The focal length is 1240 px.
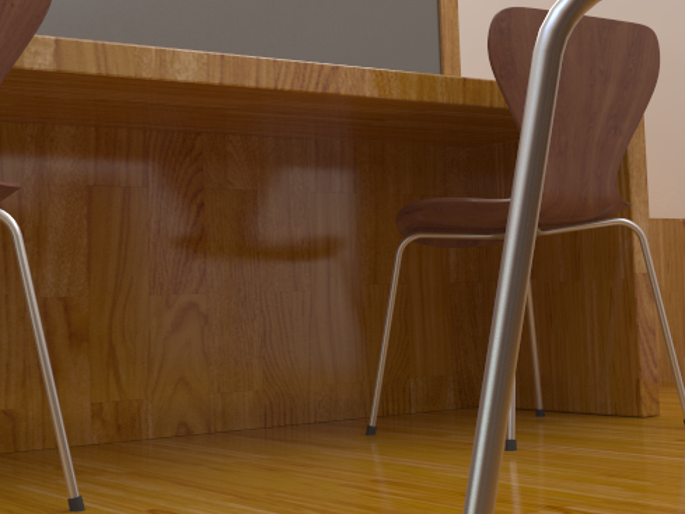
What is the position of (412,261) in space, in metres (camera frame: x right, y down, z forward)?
(0.15, 0.01, 2.59)

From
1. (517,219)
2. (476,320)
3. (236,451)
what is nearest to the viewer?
(517,219)

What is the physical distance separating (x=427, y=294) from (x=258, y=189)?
18.1 inches

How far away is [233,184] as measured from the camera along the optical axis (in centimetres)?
236

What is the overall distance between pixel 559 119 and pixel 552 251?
0.54m

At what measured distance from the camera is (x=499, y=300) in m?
0.49

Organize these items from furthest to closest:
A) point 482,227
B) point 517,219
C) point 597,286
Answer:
point 597,286, point 482,227, point 517,219

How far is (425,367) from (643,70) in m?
0.81

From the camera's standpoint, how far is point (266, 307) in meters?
2.38

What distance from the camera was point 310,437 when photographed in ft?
7.10

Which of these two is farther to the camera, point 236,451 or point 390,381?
point 390,381

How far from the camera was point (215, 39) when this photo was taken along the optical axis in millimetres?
2402

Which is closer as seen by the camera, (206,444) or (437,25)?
(206,444)

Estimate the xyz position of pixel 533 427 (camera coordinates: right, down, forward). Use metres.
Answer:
(0.34, 0.30, 2.20)

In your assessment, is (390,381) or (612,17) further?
(612,17)

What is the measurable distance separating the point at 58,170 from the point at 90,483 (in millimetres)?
685

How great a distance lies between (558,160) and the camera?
2.01m

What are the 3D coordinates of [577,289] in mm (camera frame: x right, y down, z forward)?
(460, 63, 2438)

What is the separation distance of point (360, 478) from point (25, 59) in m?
0.71

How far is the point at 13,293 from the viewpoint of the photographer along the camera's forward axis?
6.89 feet

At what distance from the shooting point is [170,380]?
88.9 inches

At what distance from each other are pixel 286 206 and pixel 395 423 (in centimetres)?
47

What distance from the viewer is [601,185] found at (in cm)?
208
